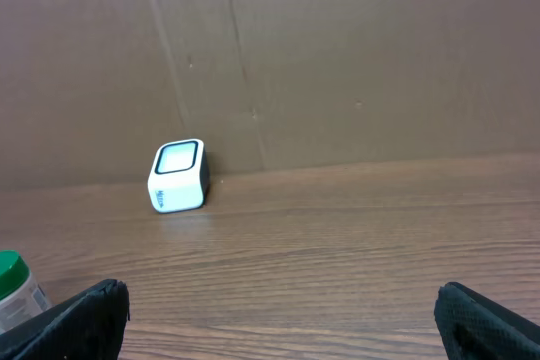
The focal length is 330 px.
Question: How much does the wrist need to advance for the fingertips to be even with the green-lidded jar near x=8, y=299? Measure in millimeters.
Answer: 167

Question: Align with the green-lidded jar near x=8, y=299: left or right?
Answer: left

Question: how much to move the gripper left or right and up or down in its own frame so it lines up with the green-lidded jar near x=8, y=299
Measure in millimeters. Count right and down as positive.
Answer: [-275, 171]

